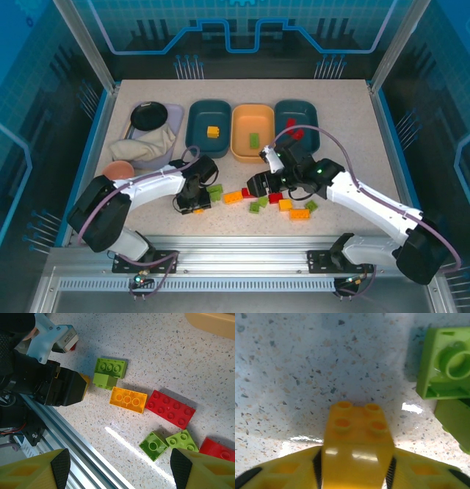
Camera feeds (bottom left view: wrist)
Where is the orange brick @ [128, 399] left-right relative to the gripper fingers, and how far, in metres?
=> 0.015 to the right
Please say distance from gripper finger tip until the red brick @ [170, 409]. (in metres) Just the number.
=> 0.135
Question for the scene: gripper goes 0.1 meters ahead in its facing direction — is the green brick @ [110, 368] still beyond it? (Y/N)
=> Y
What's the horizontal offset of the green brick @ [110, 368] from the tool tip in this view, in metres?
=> 0.017 to the left
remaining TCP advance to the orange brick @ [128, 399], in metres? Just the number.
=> 0.146
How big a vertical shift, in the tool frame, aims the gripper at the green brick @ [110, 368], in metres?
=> 0.010 up
